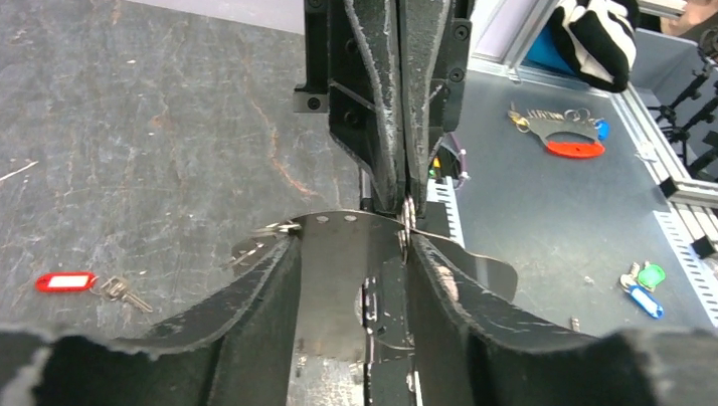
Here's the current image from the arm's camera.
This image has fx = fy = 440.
pixel 332,363 camera depth: 423 mm
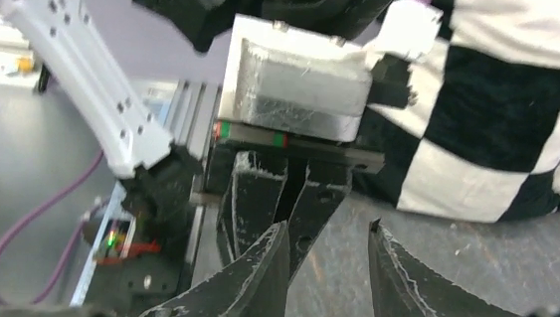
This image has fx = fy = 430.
pixel 558,148 camera depth: 539 mm
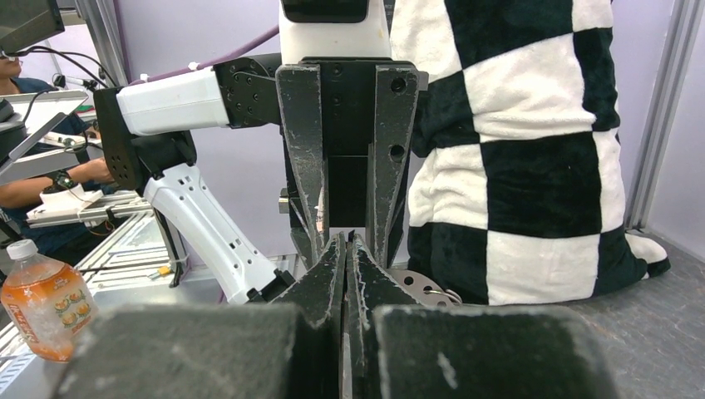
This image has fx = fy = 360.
pixel 568,131 camera depth: 495 mm
